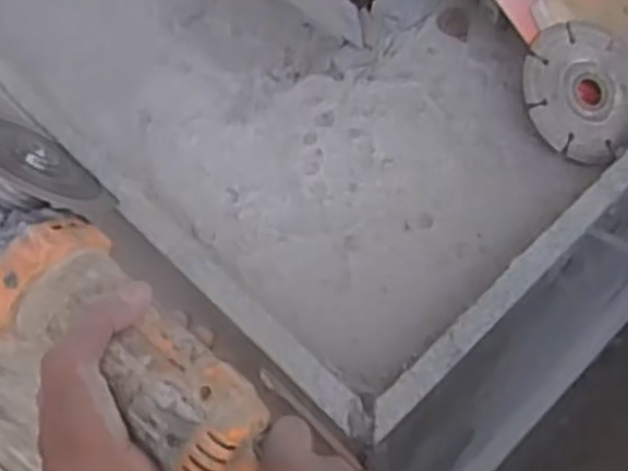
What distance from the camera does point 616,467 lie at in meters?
1.37

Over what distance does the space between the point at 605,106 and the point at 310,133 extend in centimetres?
20.2

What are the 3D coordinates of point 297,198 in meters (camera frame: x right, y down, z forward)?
(-0.010, -0.025, 0.559)

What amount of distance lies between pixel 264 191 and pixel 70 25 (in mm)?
207

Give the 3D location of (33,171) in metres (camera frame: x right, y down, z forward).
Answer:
(-0.166, -0.039, 0.502)

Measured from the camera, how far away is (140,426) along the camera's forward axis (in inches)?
17.43

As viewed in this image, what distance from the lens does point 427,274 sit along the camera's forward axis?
52.5cm

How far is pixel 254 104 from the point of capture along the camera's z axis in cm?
59.5

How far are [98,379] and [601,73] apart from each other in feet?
1.24

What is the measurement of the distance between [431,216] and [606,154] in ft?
0.41

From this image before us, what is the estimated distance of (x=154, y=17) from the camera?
0.63 metres

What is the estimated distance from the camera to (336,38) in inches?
24.00

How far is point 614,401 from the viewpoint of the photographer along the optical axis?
4.626 feet

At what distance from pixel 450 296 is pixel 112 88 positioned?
0.930 ft

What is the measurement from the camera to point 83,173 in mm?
524

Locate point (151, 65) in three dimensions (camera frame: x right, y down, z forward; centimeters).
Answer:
(-11.8, -12.5, 61.4)

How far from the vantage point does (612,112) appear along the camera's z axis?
1.830 ft
